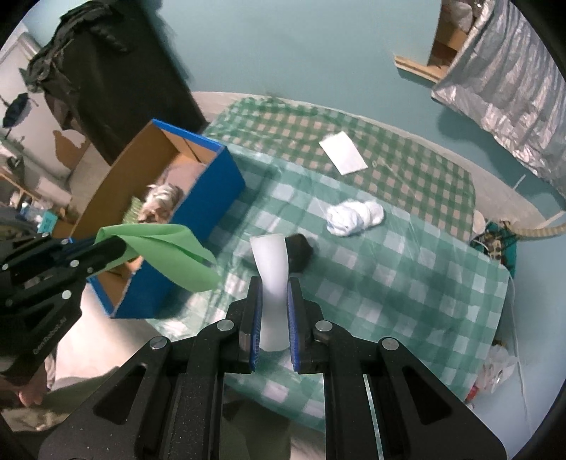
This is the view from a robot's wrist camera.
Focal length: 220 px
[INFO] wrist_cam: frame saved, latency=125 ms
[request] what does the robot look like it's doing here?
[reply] It seems to be moving cloth items between the table and an open box.
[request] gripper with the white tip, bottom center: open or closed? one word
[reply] Closed
[request] Give me the range from the camera to the white strip at pixel (271,269). (Unit: cm)
[reply] 11.7cm
[request] Tell me: point (381,68) or point (105,266), which is nearer the camera?
[reply] Point (105,266)
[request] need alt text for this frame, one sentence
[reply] Overhead view of black robot arms working over a table with a checkered cloth, an open box and a few small items.
[request] What's the length of the vector from point (370,253) to the white strip at pixel (271,269), in cm?
[reply] 25.8cm
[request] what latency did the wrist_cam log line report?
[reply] The log line reported a latency of 125 ms.
